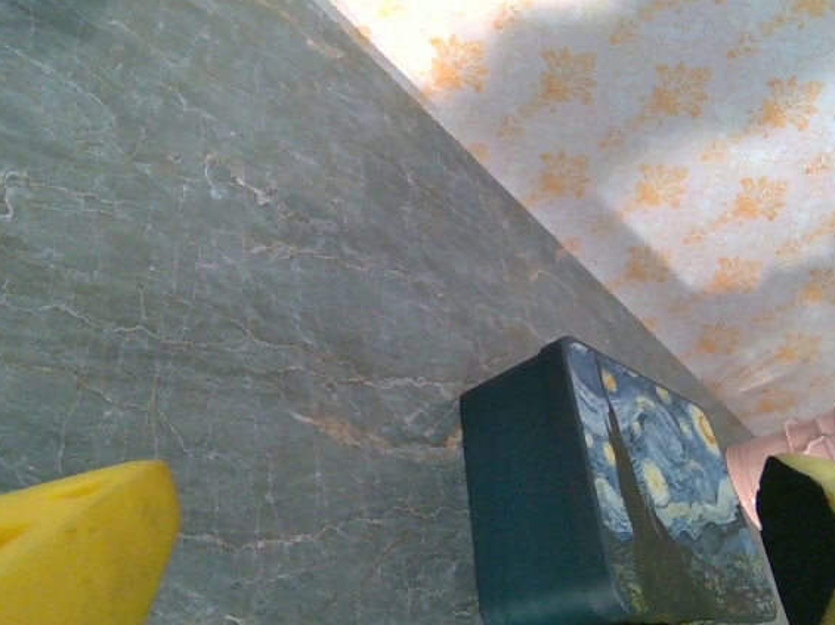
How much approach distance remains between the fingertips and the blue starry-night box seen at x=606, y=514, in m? 0.111 metres along the approach axis.
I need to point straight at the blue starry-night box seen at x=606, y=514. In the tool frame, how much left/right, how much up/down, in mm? Go 61 millimetres to the right and 132 millimetres down.
